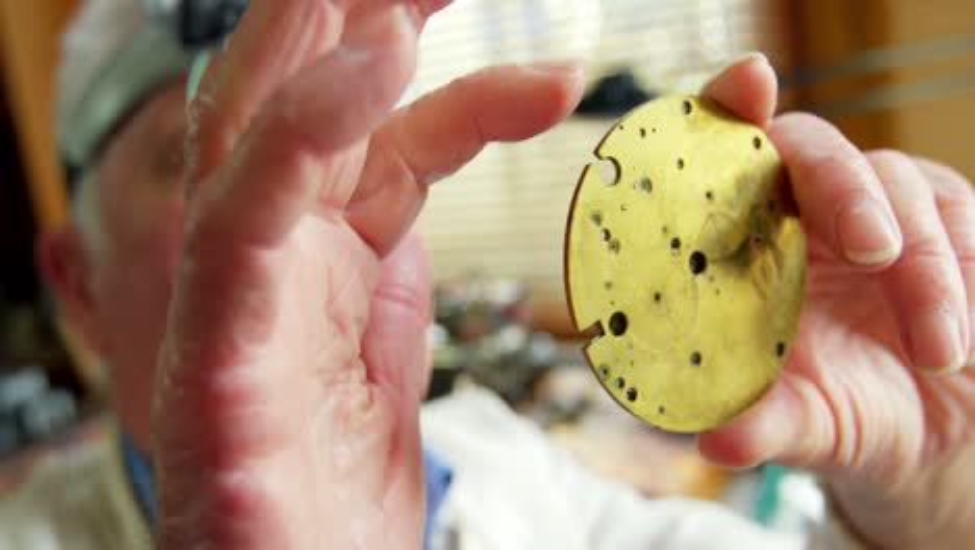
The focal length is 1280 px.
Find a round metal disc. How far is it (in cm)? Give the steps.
Pixel: (686, 265)
Edges: (678, 98), (690, 428)
Apparent span = √((690 − 678)² + (428 − 98)²) = 330 px
Physical span ≈ 7.4 cm
Depth = focal length × physical span / apparent span = 1280 × 7.4 / 330 = 28.7 cm
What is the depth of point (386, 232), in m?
0.30
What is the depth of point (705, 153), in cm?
29.1
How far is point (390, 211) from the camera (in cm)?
29.9
